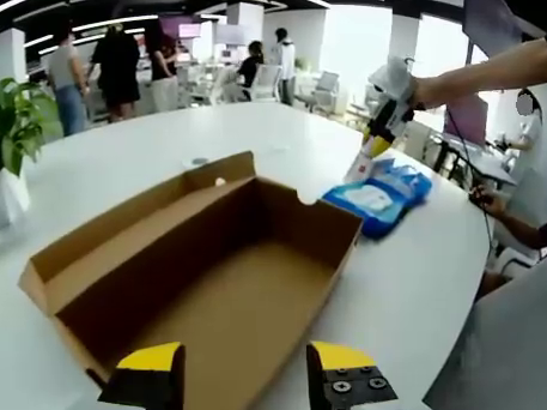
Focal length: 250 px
[request] closer to camera: the open shoe box at (205, 272) or the surface at (123, 266)?
1. the surface at (123, 266)
2. the open shoe box at (205, 272)
[reply] 1
[request] camera to the surface at (259, 118) distance pls
1. 22.4 centimeters
2. 46.4 centimeters
3. 96.0 centimeters
4. 198.6 centimeters
[reply] 3
[request] depth of the surface at (122, 203) relative to the surface at (330, 389), how much more
1. 12.9 centimeters
2. 25.3 centimeters
3. 49.6 centimeters
4. 97.4 centimeters
[reply] 2
[request] How far off is the surface at (348, 67) from whoever took this picture?
1. 844.6 centimeters
2. 466.0 centimeters
[reply] 2
[request] distance camera the surface at (137, 44)
1. 713.0 centimeters
2. 383.2 centimeters
3. 1326.5 centimeters
4. 206.0 centimeters
[reply] 4
